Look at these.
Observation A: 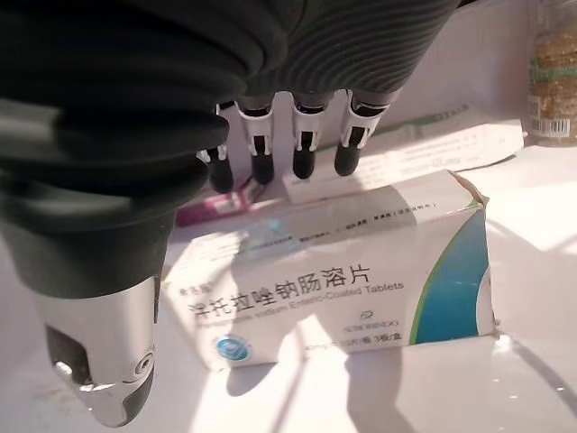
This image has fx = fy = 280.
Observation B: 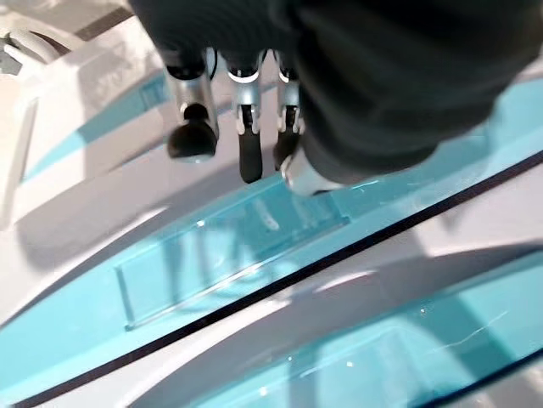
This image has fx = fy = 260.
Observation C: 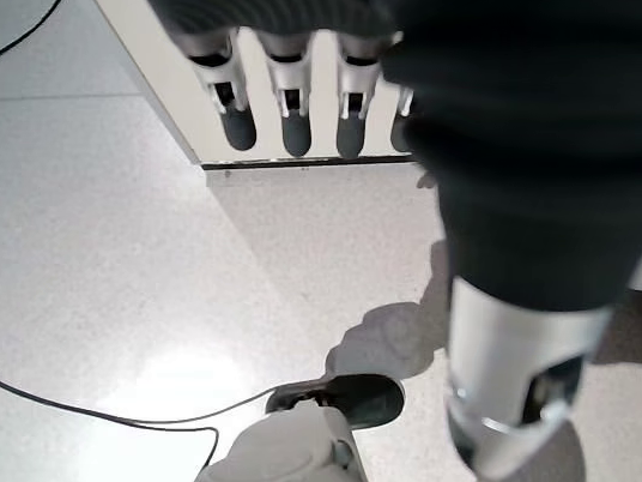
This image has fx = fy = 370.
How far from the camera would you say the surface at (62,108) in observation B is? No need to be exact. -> 45 centimetres
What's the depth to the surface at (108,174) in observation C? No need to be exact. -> 65 centimetres
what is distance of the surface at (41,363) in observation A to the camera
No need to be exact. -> 20 centimetres
